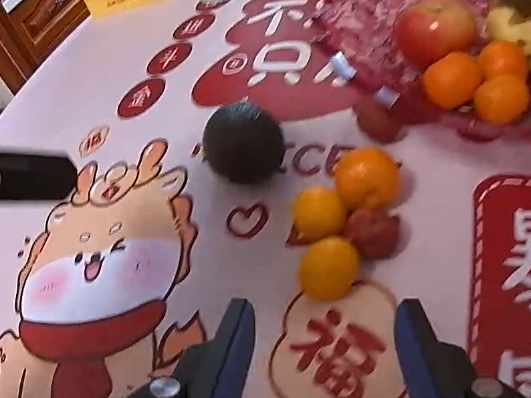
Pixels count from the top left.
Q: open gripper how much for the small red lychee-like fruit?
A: 3 cm
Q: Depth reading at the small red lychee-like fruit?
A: 23 cm
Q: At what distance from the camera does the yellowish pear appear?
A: 27 cm
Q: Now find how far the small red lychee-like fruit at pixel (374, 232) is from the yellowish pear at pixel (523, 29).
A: 21 cm
